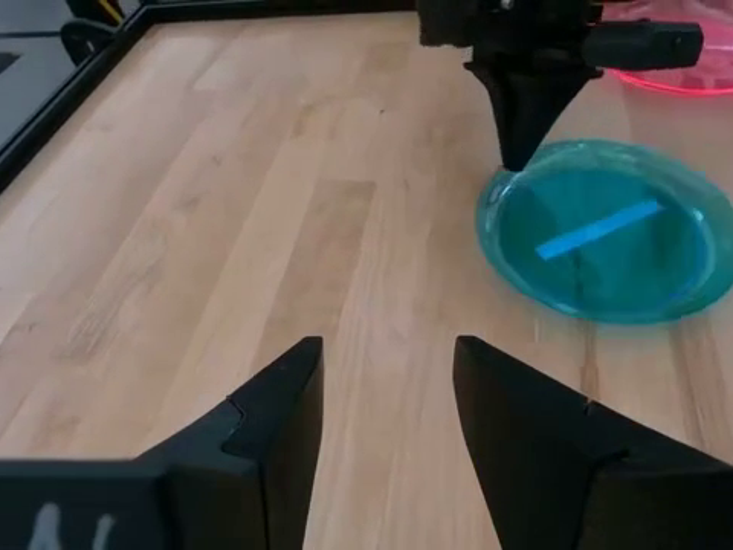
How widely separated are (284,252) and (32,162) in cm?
30.3

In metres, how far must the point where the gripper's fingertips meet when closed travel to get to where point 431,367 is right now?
0.183

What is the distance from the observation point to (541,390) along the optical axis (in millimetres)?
80

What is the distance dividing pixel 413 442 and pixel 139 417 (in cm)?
16.1

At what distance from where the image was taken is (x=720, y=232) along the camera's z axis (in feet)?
1.012

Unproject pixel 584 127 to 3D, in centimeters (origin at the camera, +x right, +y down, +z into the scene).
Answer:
(17.3, -11.7, 40.3)

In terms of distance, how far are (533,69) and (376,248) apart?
14.8 centimetres

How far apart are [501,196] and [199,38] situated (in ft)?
1.443

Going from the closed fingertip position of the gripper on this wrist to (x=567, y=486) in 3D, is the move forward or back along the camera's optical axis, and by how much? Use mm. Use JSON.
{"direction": "back", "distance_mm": 45}

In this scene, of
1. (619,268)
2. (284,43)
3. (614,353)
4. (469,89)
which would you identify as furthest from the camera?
(284,43)

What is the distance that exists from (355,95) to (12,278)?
0.331 m

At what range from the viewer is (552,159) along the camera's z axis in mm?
356

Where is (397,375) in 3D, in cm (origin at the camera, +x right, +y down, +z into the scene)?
(1.8, 5.8, 28.6)

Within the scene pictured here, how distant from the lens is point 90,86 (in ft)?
1.760

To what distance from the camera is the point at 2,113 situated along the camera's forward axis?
2.381 m

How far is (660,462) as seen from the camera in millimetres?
58

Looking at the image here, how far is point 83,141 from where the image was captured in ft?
1.566

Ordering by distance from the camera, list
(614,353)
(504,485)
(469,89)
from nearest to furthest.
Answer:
(504,485), (614,353), (469,89)

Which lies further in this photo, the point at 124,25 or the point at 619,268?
the point at 124,25

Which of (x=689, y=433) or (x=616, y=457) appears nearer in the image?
(x=616, y=457)

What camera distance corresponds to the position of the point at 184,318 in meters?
0.328

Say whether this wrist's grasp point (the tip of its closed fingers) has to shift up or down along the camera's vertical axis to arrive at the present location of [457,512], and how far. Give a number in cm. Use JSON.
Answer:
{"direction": "down", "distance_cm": 9.4}

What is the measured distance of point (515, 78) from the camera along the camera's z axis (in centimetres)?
31.4

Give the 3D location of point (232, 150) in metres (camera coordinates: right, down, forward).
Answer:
(-0.120, -0.111, 0.439)

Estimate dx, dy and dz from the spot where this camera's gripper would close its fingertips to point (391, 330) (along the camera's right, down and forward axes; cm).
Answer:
(1.0, 1.4, 19.5)

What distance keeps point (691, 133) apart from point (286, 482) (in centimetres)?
42.9

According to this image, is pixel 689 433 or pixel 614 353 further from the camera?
pixel 614 353
